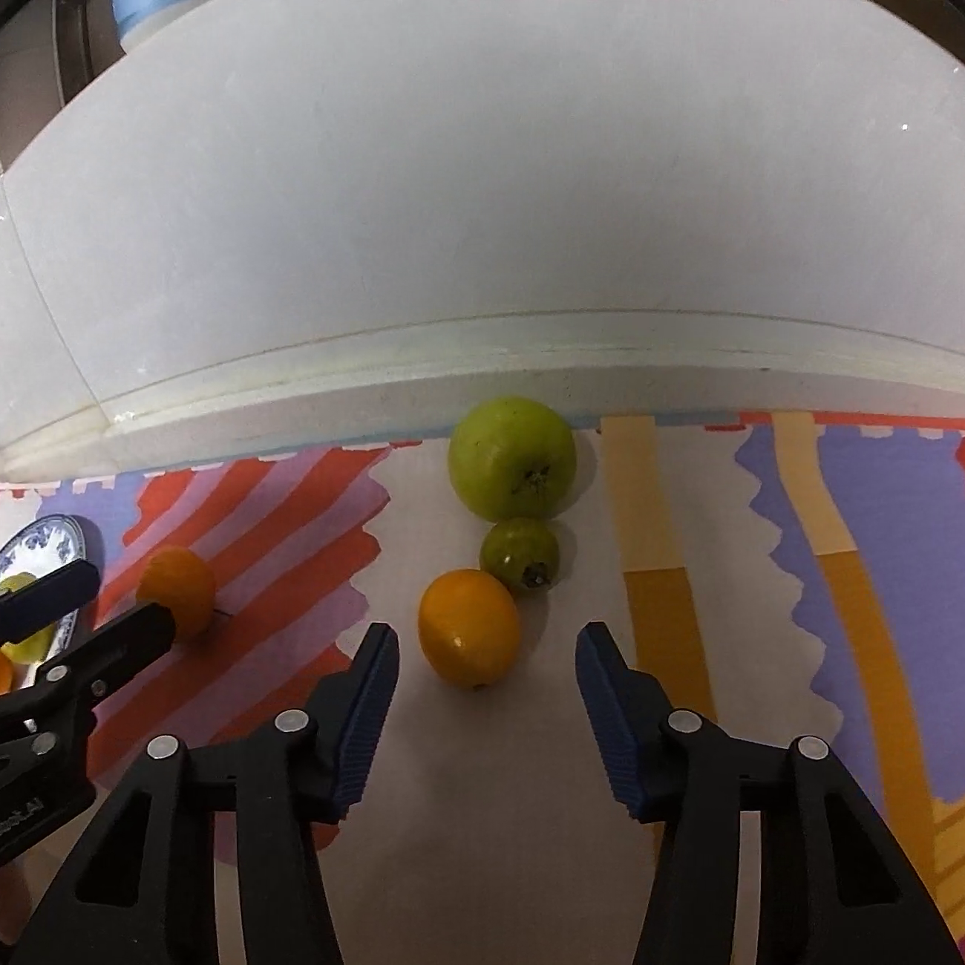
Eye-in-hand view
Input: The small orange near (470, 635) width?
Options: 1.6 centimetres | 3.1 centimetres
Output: 3.1 centimetres
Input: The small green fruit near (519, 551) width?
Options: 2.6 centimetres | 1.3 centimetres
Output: 2.6 centimetres
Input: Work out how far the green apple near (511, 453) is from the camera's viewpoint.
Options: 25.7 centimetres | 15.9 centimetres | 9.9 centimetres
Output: 15.9 centimetres
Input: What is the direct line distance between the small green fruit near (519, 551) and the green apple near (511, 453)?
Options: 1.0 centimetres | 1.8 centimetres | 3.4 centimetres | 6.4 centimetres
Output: 3.4 centimetres
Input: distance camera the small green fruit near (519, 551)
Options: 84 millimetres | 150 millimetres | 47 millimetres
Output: 150 millimetres
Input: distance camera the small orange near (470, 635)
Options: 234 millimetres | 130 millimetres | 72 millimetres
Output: 130 millimetres
